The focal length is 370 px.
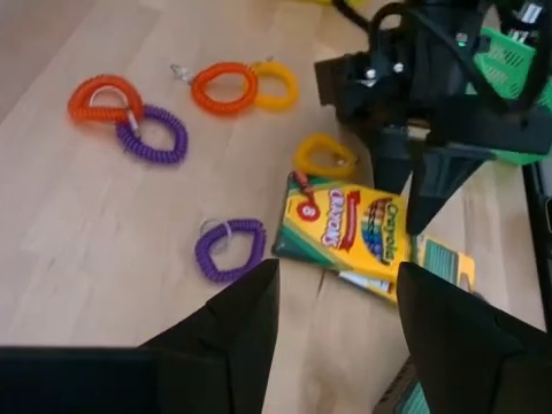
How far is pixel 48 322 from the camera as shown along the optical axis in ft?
0.70

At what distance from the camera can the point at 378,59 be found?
231 millimetres

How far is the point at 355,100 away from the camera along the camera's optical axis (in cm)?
24.4

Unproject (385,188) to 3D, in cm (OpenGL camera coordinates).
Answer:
(9.5, 1.6, -31.5)

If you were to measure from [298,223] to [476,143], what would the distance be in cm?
12.9

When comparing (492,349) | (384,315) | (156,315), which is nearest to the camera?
(492,349)

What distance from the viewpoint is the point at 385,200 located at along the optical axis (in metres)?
0.30

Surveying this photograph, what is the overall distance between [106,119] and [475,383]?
27.3 cm

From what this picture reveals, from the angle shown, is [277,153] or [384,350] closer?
[384,350]

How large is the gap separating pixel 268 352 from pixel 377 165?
0.25 meters

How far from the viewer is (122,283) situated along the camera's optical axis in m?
0.23

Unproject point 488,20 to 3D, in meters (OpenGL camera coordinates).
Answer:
(0.339, 0.299, -0.571)

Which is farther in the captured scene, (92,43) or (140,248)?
(92,43)

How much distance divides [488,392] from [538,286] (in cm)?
36.8

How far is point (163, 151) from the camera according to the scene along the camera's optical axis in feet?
0.91

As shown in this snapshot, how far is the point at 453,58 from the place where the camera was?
223 mm

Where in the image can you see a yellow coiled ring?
(323, 155)

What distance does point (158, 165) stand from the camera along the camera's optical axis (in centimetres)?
27.8
